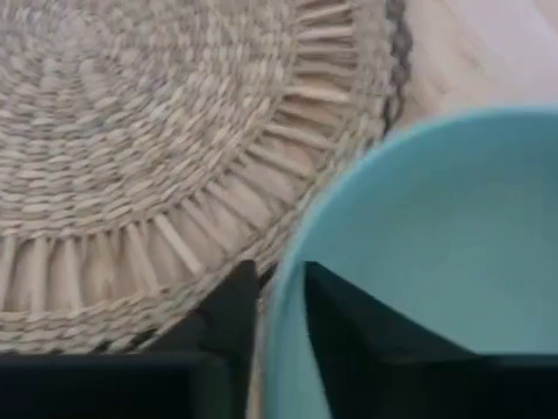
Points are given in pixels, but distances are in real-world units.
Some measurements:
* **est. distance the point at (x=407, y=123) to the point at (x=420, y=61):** 1.6 inches
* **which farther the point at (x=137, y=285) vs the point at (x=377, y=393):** The point at (x=137, y=285)
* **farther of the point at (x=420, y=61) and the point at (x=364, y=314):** The point at (x=420, y=61)
